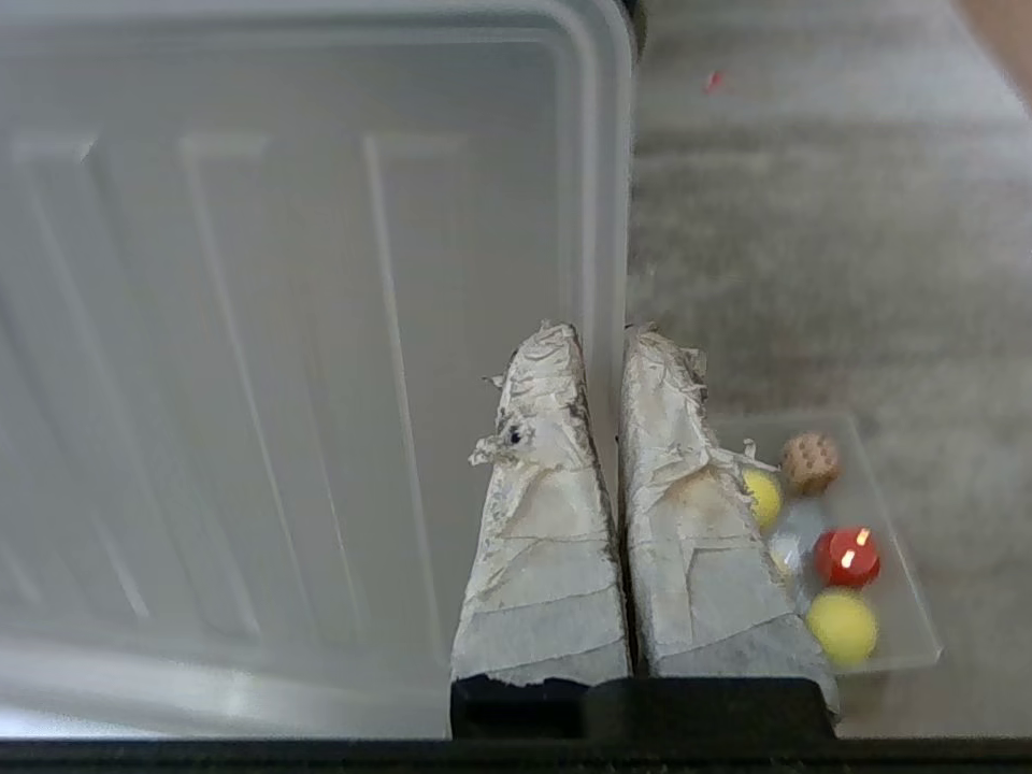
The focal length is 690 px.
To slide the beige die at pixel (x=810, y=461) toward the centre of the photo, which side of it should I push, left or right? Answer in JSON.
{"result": "right"}
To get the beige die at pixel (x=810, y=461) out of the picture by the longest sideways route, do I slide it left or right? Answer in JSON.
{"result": "left"}
